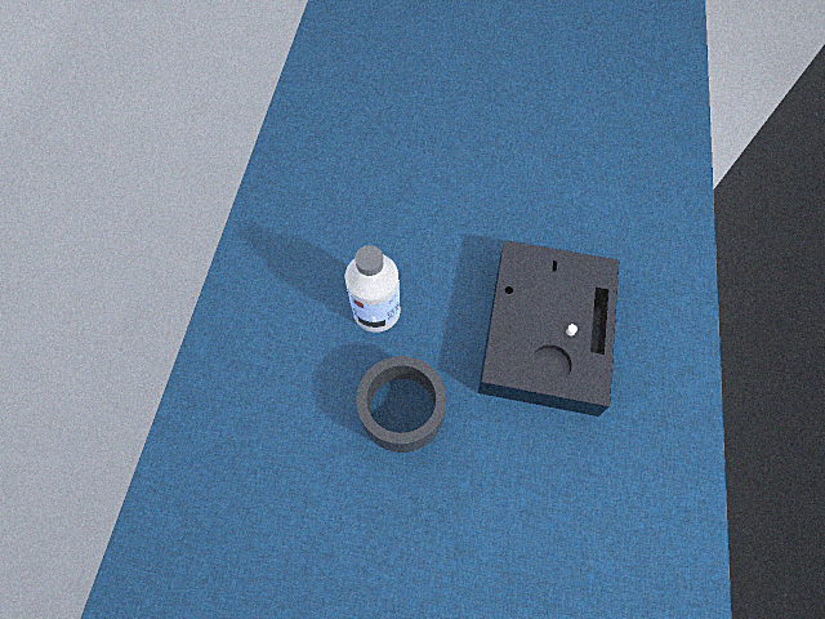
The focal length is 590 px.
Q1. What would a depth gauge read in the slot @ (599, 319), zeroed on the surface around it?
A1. 1.2 inches

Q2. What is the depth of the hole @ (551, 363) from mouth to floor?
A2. 0.4 inches

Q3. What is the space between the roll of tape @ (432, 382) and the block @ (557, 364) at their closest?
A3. 1.7 inches

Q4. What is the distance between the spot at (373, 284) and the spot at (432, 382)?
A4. 5.0 inches

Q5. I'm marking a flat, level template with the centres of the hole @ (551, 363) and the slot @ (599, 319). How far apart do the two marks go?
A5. 3.2 inches

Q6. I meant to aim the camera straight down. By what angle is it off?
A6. 25 degrees

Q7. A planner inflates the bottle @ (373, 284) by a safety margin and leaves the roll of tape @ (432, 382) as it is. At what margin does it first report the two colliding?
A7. 2.1 inches

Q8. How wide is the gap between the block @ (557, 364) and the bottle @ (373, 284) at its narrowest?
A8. 4.4 inches

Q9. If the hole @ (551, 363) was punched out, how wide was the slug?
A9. 1.8 inches

